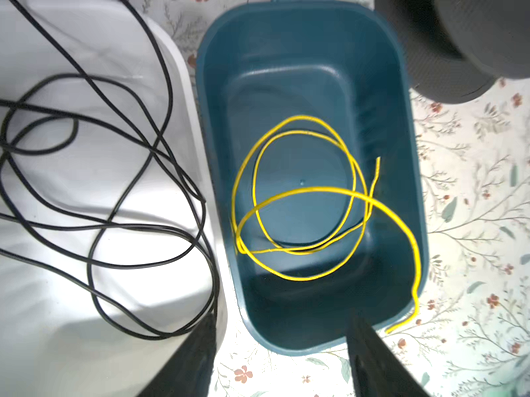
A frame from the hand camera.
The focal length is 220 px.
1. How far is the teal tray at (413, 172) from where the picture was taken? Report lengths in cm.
around 18.7 centimeters
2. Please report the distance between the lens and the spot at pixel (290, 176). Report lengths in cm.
around 23.2 centimeters
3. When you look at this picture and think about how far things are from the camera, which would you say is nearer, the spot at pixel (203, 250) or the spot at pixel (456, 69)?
the spot at pixel (203, 250)
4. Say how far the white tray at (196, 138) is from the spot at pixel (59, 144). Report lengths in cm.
around 13.5 centimeters
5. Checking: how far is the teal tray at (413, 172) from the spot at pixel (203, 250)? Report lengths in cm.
around 20.3 centimeters
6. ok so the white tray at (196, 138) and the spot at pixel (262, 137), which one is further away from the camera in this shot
the spot at pixel (262, 137)
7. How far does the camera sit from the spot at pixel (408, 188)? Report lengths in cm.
around 19.4 centimeters
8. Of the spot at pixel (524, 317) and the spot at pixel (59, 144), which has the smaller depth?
the spot at pixel (59, 144)
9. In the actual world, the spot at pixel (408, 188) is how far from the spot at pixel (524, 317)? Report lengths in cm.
around 29.4 centimeters
